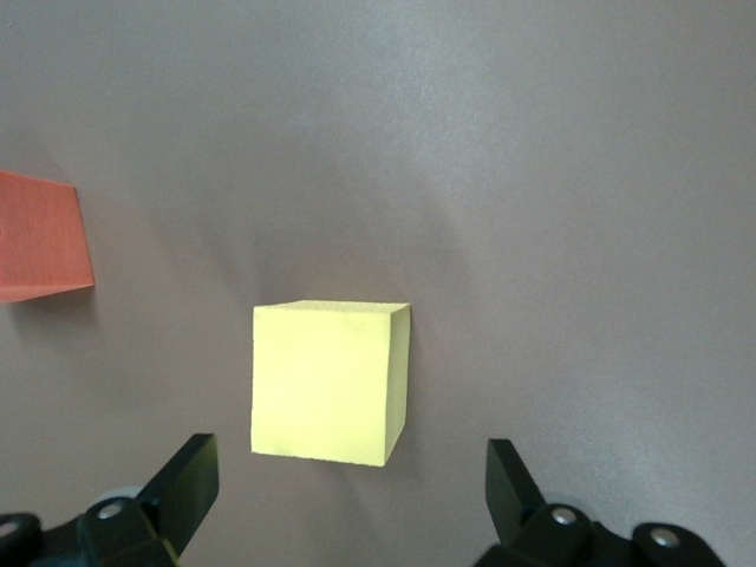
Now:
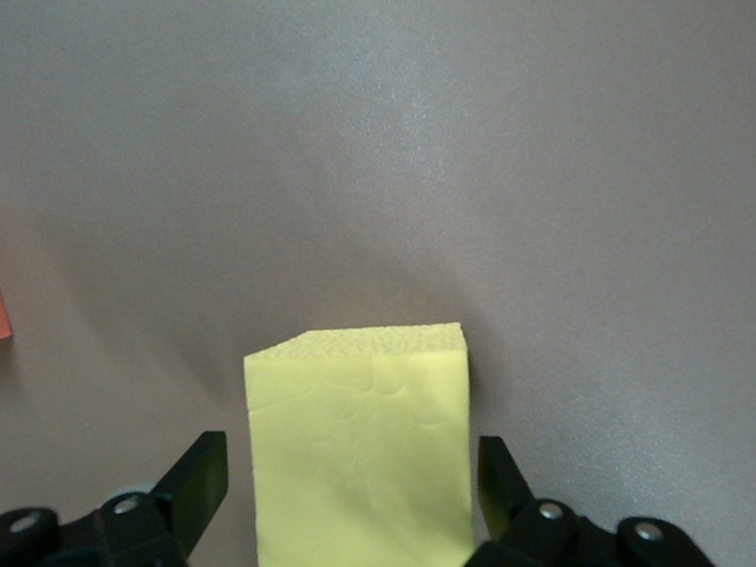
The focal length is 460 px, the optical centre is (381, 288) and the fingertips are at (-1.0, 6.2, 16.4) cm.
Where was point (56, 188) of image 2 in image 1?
[135, 182]
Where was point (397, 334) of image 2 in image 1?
[359, 304]
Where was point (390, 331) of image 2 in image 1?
[357, 303]
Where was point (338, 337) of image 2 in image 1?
[320, 303]
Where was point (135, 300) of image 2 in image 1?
[183, 267]
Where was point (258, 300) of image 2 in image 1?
[270, 275]
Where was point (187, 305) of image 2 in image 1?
[220, 274]
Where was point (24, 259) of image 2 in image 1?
[107, 231]
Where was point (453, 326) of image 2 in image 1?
[401, 305]
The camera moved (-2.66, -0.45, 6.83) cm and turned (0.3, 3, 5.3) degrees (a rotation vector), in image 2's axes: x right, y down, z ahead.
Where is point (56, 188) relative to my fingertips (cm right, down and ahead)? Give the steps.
Same point in image 1: (135, 182)
Lens distortion: small
With the camera's turn undone = (135, 182) rotated by (-0.3, -3, -5.3) degrees = (94, 206)
Disparity in x = 94 - 56 = 38 px
Pixels from centre = 94 - 381 = -287 px
Depth = (focal length * move right - pixels from centre * move ahead) / disparity = (460 * (-2.66) - (-287) * 6.83) / 38 = (-1223.6 - (-1960.21)) / 38 = 736.61 / 38 = 19.4 cm
Right of the camera ≈ -13.9 cm
Down from the camera ≈ -4.3 cm
Offset = (right, down, depth) - fingertips = (-13.9, -4.3, 19.4) - (-1.0, 6.2, 16.4) = (-12.9, -10.5, 3.0) cm
Between the fingers? no
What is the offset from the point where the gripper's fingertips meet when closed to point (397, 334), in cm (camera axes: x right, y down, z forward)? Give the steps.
Same point in image 1: (359, 304)
Lens distortion: small
With the camera's turn undone = (359, 304) rotated by (-0.3, -3, -5.3) degrees = (336, 310)
Disparity in x = 336 - 397 = -61 px
Pixels from centre = 336 - 381 = -45 px
Depth = (focal length * move right - pixels from centre * move ahead) / disparity = (460 * (-2.66) - (-45) * 6.83) / (-61) = (-1223.6 - (-307.35)) / (-61) = -916.25 / (-61) = 15.0 cm
Right of the camera = (x - centre x) * depth / focal length = (397 - 381) * 15.0 / 460 = 0.5 cm
Down from the camera = (y - centre y) * depth / focal length = (334 - 288) * 15.0 / 460 = 1.5 cm
Offset = (right, down, depth) - fingertips = (0.5, 1.5, 15.0) - (-1.0, 6.2, 16.4) = (1.5, -4.7, -1.4) cm
Between the fingers? no
